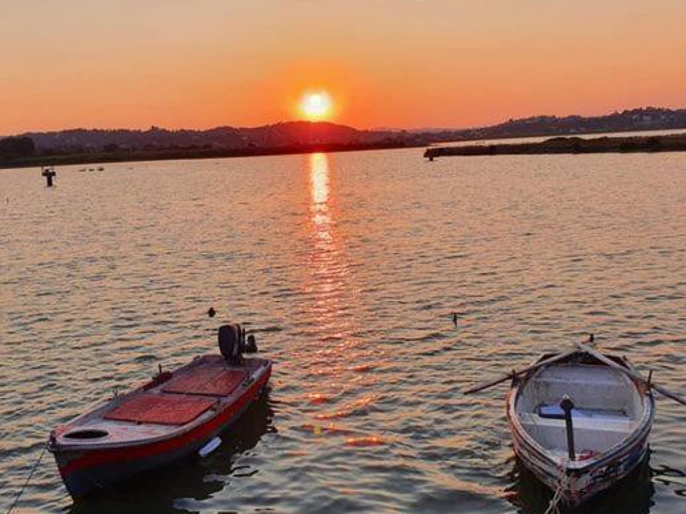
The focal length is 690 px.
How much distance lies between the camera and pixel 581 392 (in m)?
18.6

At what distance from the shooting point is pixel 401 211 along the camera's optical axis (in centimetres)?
7944

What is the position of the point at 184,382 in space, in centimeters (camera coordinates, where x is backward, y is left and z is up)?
(-2098, 484, -385)

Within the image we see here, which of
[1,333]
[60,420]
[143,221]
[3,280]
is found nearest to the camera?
[60,420]

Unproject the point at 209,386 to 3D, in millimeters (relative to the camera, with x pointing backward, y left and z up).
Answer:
(-20634, 3997, -3900)

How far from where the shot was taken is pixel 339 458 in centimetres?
1781

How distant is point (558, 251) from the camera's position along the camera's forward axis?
46.0 meters

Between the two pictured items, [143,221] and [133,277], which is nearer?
[133,277]

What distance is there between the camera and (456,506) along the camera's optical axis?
596 inches

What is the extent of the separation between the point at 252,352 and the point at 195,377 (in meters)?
2.16

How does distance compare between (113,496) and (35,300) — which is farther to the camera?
(35,300)

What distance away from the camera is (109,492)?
16.2 m

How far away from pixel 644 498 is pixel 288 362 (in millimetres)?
13837

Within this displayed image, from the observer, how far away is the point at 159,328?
31.1m

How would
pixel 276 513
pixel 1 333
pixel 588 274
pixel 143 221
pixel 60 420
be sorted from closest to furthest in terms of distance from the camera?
1. pixel 276 513
2. pixel 60 420
3. pixel 1 333
4. pixel 588 274
5. pixel 143 221

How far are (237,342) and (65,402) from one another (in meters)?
5.89

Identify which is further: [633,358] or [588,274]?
[588,274]

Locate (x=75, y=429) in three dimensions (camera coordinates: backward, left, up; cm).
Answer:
(-1641, 642, -414)

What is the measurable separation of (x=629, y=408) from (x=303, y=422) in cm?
892

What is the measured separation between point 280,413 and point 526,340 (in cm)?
1062

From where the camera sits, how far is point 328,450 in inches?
722

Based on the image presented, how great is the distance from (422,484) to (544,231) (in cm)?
4291

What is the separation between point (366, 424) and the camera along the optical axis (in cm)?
1972
